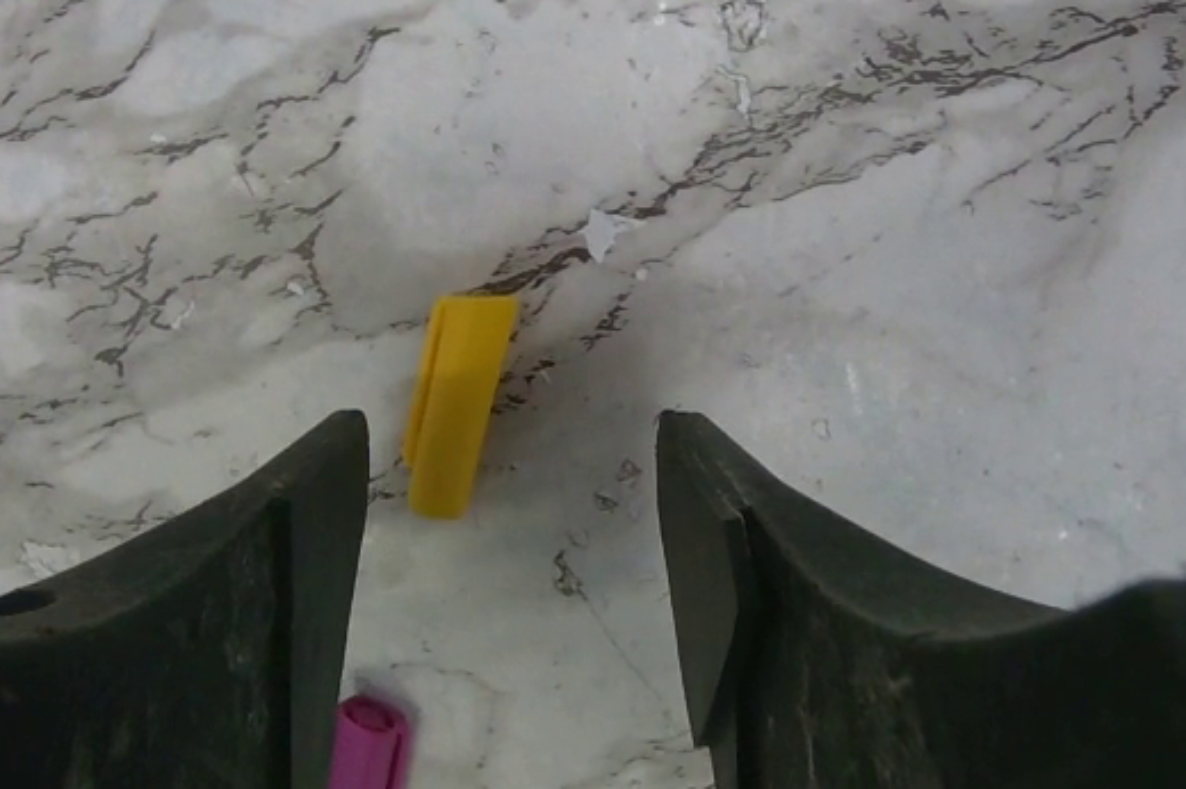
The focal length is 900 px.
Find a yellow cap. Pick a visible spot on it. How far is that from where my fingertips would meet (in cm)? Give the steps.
Where the fingertips would meet: at (512, 429), depth ≈ 14.9 cm
Yellow cap: at (470, 327), depth ≈ 15.4 cm
Forward = object depth - fingertip depth = 15.4 - 14.9 = 0.5 cm
Right of the fingertips ≈ -0.7 cm
Down from the fingertips ≈ -1.7 cm
Distance = √(forward² + right² + down²) = √(0.5² + (-0.7)² + (-1.7)²) = 1.9 cm
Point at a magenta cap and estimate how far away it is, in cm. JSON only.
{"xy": [370, 749], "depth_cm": 16.7}
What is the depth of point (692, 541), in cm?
11.1
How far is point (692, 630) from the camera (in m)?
0.114
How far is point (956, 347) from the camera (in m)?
0.165
